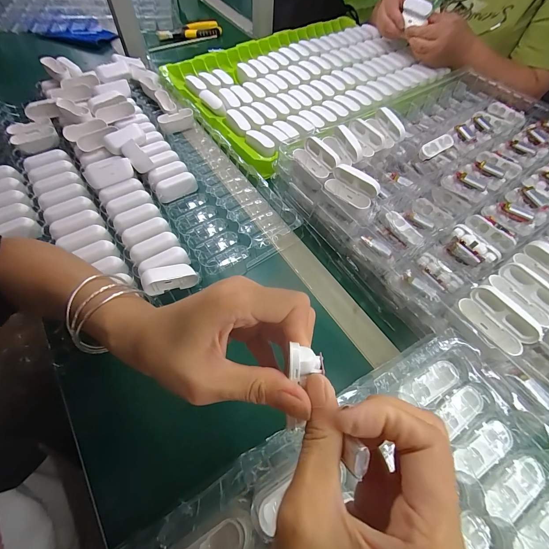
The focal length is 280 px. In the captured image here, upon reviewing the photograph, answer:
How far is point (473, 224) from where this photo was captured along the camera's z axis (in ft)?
1.21

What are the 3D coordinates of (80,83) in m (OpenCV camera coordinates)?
(-0.356, -0.351, 0.512)

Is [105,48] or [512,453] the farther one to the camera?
[105,48]

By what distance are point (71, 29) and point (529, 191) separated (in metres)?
1.04

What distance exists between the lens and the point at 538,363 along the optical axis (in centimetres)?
29.7

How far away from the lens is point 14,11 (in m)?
0.72

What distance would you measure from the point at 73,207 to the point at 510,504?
0.57 metres

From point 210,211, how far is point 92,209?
0.16 meters

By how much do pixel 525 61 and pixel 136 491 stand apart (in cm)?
103.3

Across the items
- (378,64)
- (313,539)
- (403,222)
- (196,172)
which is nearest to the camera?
(313,539)

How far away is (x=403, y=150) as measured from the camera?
1.466 feet

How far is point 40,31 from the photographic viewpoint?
72.0 centimetres

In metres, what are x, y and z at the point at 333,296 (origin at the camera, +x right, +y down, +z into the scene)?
(0.079, 0.030, 0.376)

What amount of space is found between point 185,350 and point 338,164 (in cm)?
30.9

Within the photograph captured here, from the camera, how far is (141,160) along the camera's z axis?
428mm

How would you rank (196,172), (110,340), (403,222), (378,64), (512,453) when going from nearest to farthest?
(110,340), (512,453), (403,222), (196,172), (378,64)

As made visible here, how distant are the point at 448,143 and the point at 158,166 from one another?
0.44 meters

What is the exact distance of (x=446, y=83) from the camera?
1.635ft

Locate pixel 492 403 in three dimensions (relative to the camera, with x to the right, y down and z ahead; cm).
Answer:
(19.7, 11.6, 25.3)

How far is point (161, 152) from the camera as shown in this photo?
458mm

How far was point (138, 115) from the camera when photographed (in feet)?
1.64

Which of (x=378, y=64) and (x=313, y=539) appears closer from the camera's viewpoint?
(x=313, y=539)
